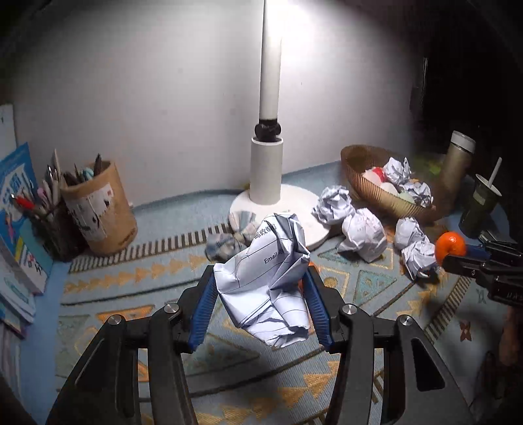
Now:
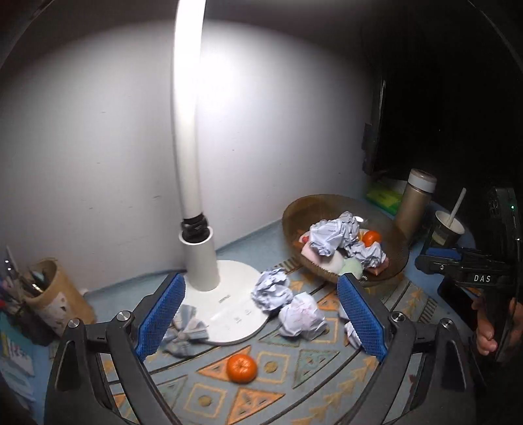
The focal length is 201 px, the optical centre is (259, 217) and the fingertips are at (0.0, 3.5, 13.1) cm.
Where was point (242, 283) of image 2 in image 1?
[302, 204]
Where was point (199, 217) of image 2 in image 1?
[274, 122]
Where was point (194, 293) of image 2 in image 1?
[253, 206]
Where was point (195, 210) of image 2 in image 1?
[272, 113]
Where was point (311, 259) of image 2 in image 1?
[373, 181]
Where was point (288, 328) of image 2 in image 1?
[351, 238]
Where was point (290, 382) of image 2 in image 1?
[350, 301]
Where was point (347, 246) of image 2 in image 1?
[400, 183]
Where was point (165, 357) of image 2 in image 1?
[214, 263]
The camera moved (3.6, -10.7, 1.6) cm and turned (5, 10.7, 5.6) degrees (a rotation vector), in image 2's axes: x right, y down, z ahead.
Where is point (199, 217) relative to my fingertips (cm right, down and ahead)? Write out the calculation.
Match in image 1: (274, 122)
Lens distortion: too large to triangulate
Depth by eye ≈ 24.5 cm
Right of the camera ≈ -7.5 cm
Down from the camera ≈ 0.0 cm
Offset = (right, down, depth) - fingertips = (-7.5, 0.0, 24.5) - (0.0, 3.5, 13.1) = (-7.5, -3.5, 11.4) cm
Between the fingers? no
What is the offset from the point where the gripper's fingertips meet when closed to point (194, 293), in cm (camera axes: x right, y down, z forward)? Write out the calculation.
Match in image 1: (253, 206)
Lens distortion: too large to triangulate
Depth by eye ≈ 29.1 cm
Right of the camera ≈ -10.2 cm
Down from the camera ≈ 12.1 cm
Offset = (right, down, depth) - fingertips = (-10.2, 12.1, 29.1) - (0.0, 3.5, 13.1) = (-10.2, 8.6, 16.0) cm
Between the fingers? no
